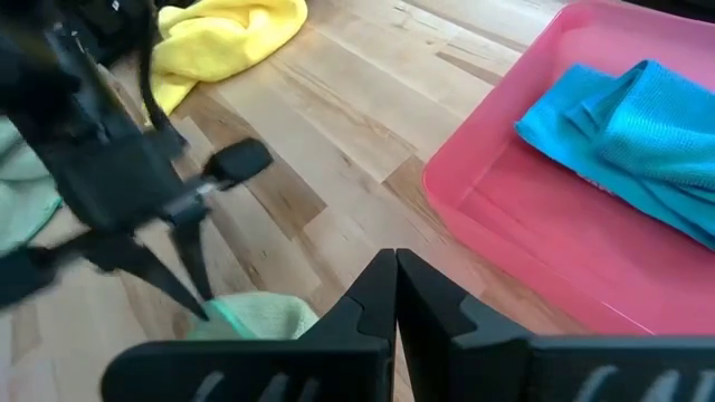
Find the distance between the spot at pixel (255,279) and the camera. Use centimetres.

About 29.4 centimetres

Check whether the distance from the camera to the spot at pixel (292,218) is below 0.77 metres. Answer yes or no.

Yes

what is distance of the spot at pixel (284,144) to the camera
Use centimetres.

About 35.8 centimetres

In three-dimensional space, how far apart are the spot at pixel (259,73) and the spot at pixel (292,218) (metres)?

About 0.208 metres

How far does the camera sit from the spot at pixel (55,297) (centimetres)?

About 34.3 centimetres

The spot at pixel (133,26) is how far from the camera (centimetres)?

About 52.9 centimetres

